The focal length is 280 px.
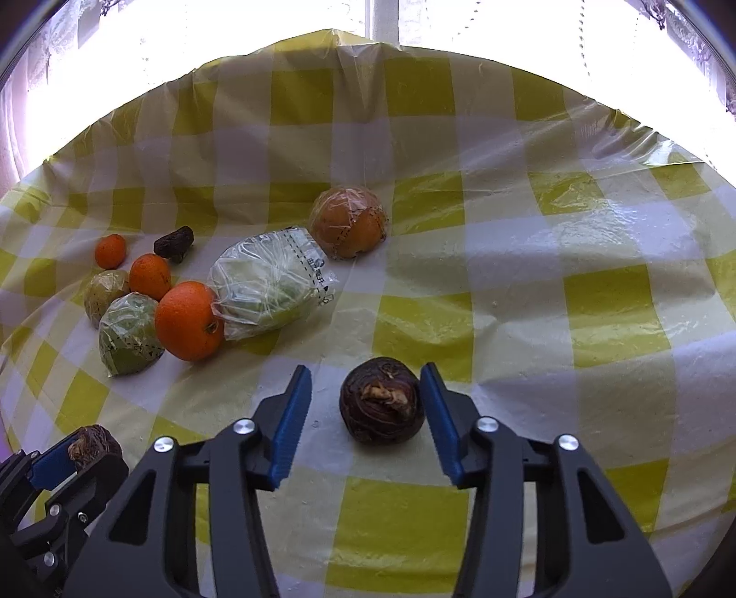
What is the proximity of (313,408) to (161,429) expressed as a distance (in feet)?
0.303

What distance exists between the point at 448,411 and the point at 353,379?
0.161 feet

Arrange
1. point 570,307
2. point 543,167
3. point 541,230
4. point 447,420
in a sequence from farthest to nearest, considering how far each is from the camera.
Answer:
point 543,167 → point 541,230 → point 570,307 → point 447,420

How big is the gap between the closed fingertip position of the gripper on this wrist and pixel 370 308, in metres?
0.057

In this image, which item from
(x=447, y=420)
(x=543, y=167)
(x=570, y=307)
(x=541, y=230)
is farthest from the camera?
(x=543, y=167)

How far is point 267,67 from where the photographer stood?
0.577 feet

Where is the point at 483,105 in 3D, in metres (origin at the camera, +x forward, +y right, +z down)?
(0.180, 0.097, -0.165)

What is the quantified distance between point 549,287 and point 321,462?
5.86 inches

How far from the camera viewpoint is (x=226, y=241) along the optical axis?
0.232 meters

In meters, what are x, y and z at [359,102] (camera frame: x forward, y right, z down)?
(0.198, -0.007, -0.171)

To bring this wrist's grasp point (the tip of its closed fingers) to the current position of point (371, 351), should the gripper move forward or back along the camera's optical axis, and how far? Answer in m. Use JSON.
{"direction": "forward", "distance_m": 0.028}

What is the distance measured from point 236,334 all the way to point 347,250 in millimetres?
102

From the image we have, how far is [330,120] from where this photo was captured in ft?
0.685

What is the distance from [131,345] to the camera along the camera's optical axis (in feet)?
0.433

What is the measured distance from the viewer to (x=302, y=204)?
0.238 metres

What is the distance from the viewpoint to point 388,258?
0.201 metres

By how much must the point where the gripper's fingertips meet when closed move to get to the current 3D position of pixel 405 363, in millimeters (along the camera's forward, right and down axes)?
(22, 20, -4)

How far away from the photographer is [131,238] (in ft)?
0.784

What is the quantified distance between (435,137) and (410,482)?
237 millimetres

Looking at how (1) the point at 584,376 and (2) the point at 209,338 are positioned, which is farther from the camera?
(2) the point at 209,338

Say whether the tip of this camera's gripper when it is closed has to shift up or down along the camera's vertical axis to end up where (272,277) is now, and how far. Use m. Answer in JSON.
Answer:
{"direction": "up", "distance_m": 0.051}

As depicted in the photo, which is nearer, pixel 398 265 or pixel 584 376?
pixel 584 376

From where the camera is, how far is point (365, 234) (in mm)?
199

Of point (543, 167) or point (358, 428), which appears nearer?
point (358, 428)

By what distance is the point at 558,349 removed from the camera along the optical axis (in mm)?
119

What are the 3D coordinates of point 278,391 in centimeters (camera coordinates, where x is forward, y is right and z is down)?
(13.9, -4.6, 4.6)

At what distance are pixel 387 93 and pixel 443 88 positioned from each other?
47 mm
